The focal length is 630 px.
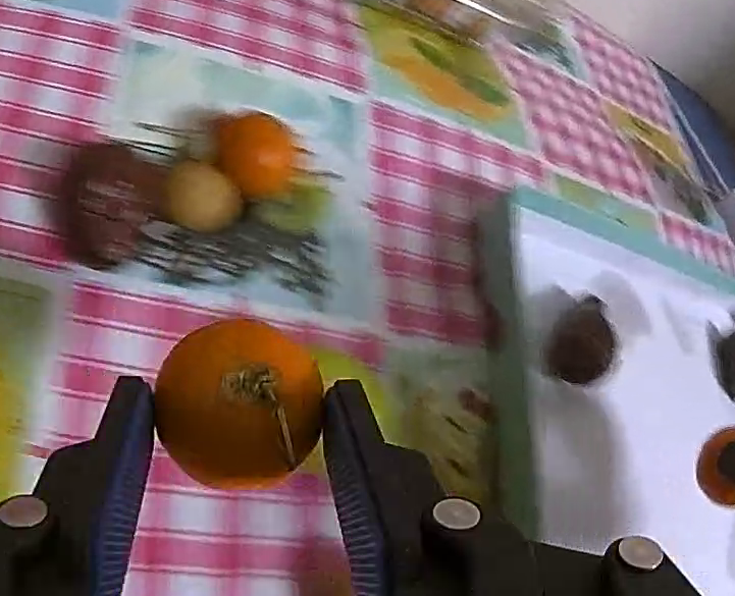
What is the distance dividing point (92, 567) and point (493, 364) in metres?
0.219

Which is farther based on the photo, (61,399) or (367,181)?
(367,181)

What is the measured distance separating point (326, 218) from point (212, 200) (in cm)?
5.9

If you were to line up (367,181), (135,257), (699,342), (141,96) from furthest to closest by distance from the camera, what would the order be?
(699,342) > (367,181) > (141,96) > (135,257)

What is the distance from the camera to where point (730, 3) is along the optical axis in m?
0.532

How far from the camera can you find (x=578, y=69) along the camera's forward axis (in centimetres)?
46.7

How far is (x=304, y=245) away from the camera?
24.4 cm

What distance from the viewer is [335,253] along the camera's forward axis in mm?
250

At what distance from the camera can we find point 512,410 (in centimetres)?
24.0

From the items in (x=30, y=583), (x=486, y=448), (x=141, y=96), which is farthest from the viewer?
(x=486, y=448)

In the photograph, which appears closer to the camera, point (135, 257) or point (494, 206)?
point (135, 257)

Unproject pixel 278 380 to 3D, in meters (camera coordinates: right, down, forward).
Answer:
(-0.015, 0.014, 0.108)

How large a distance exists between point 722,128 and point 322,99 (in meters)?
0.590

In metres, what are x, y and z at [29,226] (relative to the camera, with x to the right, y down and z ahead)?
(-0.111, -0.022, 0.185)

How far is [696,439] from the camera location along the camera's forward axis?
1.092ft

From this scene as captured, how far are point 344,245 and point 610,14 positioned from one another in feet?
1.494

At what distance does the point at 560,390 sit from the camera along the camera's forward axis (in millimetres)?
282

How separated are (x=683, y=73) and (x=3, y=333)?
0.699 metres

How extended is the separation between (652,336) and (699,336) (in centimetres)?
6.4

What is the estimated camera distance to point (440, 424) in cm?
24.3

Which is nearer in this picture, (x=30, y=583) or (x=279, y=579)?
(x=30, y=583)

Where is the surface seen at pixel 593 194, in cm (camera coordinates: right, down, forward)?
(14.1, -5.9, 36.5)

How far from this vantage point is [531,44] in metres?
0.442
